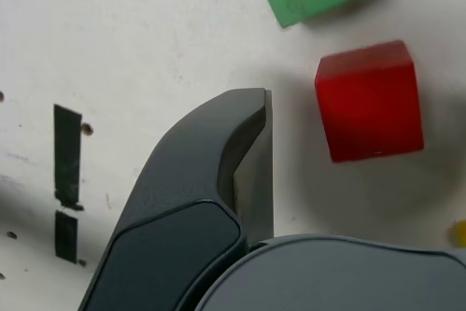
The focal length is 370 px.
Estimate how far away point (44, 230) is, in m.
0.301
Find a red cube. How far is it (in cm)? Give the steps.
Position in the image: (371, 106)
Endpoints: (320, 109), (417, 94)
Apparent span = sqrt((417 - 320)^2 + (109 - 94)^2) = 98 px
True span ≈ 3.9 cm
Distance from the camera = focal length * true span / apparent span = 370 * 3.9 / 98 = 14.7 cm
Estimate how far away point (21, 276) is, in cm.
34.3
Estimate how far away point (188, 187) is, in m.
0.079
